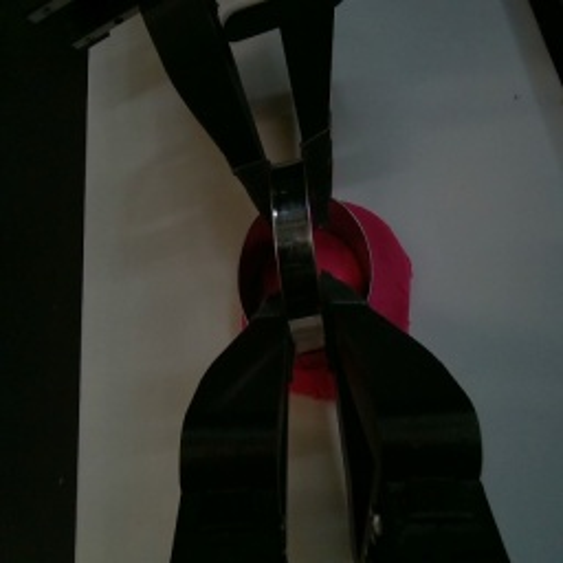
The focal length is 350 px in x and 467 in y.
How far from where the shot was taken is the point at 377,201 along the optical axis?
0.506 ft

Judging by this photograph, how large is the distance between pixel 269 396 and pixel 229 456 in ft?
0.048

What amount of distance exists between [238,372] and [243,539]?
32 millimetres

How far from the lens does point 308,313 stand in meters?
0.108

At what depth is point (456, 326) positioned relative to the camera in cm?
14.4

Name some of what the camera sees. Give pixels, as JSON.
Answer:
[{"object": "dough", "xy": [379, 262]}, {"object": "cutter", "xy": [293, 223]}]

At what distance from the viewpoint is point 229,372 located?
91mm

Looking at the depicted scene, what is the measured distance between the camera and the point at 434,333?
0.144 m

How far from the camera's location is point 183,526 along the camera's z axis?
0.066 meters

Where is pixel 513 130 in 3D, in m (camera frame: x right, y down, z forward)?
(0.104, -0.051, 0.153)

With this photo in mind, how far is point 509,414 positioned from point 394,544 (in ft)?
0.339

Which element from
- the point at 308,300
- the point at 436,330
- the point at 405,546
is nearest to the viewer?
the point at 405,546

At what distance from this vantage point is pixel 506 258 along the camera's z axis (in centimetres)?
14.6

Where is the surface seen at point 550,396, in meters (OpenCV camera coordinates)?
(0.108, 0.035, 0.137)

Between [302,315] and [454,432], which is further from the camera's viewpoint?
[302,315]

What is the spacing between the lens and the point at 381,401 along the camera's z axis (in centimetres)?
7.6

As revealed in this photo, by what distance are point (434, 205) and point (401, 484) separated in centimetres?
10.9

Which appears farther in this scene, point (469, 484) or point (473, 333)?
point (473, 333)
